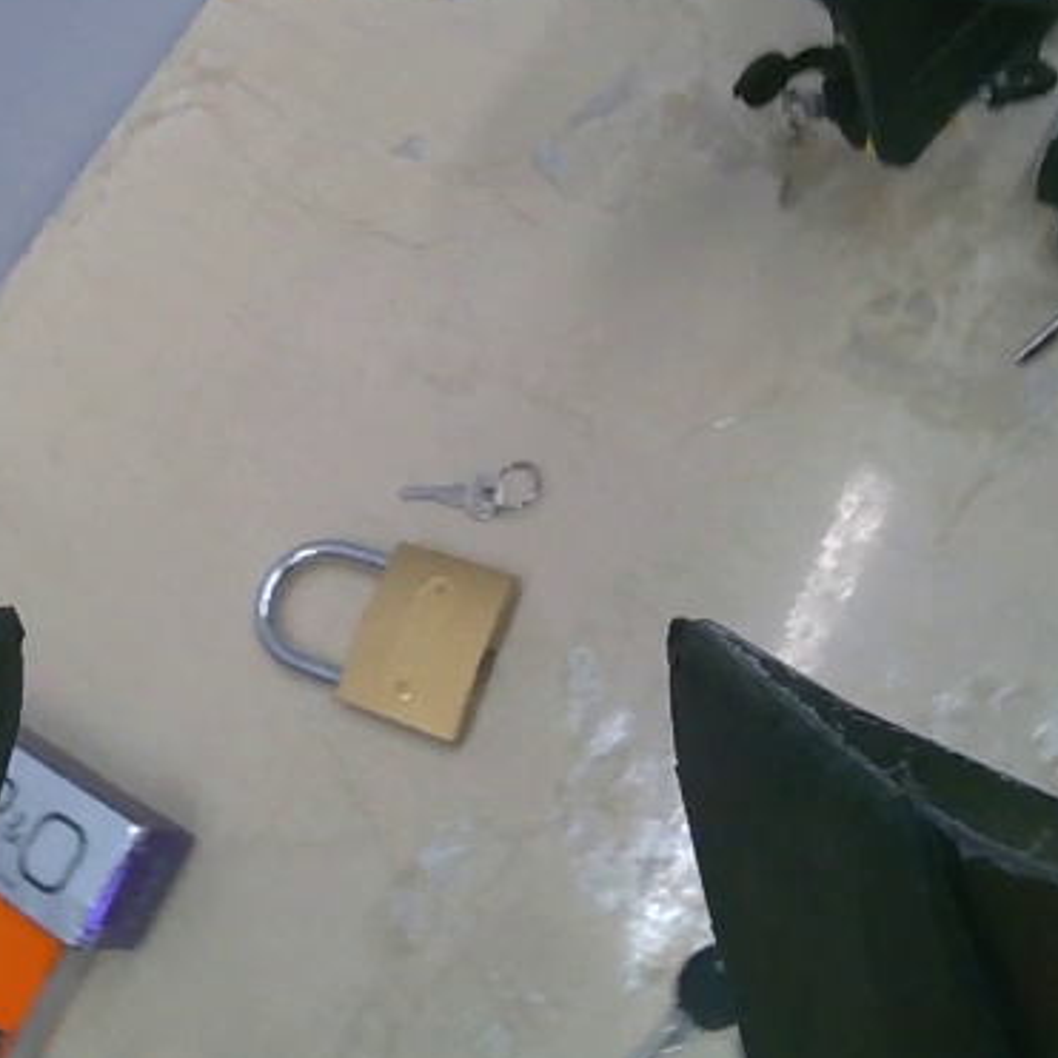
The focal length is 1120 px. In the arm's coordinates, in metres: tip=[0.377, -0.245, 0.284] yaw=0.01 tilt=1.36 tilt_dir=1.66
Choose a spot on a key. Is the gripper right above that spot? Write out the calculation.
Key: pixel (705, 999)
Spot straight below the gripper: (639, 908)
Error right in the picture ≈ 0.019 m
Error up in the picture ≈ -0.028 m
Picture right, in the arm's axes = (cos(yaw), sin(yaw)) = (cos(0.01), sin(0.01)) = (1.000, 0.010)
Picture up, in the arm's axes = (-sin(yaw), cos(yaw)) = (-0.010, 1.000)
Move = error right × picture right + error up × picture up = 0.019 × (1.000, 0.010) + (-0.028) × (-0.010, 1.000) = (0.019, -0.028) m
Goal = tip + move = (0.377, -0.245) + (0.019, -0.028) = (0.396, -0.273) m
Distance to move = √(0.019² + (-0.028)²) = 0.034 m
Lined up (within 0.02 m)? 0.034 ≥ 0.02, so no
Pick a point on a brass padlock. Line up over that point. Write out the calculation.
Brass padlock: pixel (437, 614)
Spot straight below the gripper: (639, 908)
Error right in the picture ≈ -0.061 m
Error up in the picture ≈ 0.104 m
Picture right, in the arm's axes = (cos(yaw), sin(yaw)) = (cos(0.01), sin(0.01)) = (1.000, 0.010)
Picture up, in the arm's axes = (-sin(yaw), cos(yaw)) = (-0.010, 1.000)
Move = error right × picture right + error up × picture up = -0.061 × (1.000, 0.010) + 0.104 × (-0.010, 1.000) = (-0.062, 0.103) m
Goal = tip + move = (0.377, -0.245) + (-0.062, 0.103) = (0.315, -0.142) m
Distance to move = √((-0.062)² + 0.103²) = 0.120 m
Lined up before the move (within 0.02 m)? 0.120 ≥ 0.02, so no
